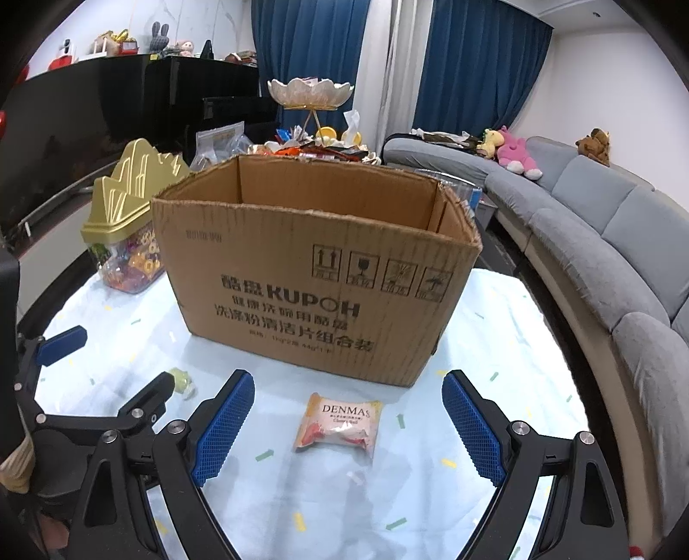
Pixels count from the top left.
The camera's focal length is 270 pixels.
Distance of the spot at pixel (215, 106) from the lens? (Unit: meters) No need to be exact. 1.21
Distance of the spot at pixel (491, 321) from the lens? (Unit: meters) No need to be exact. 0.31
Distance of the spot at pixel (383, 473) from the lens? (Unit: meters) No need to be exact. 0.17
Distance of the spot at pixel (427, 341) from the lens? (Unit: meters) No need to be exact. 0.18
Distance of the spot at pixel (389, 202) from the lens? (Unit: meters) No need to be exact. 0.27
Distance of the spot at pixel (157, 117) from the lens? (Unit: meters) No need to be exact. 1.09
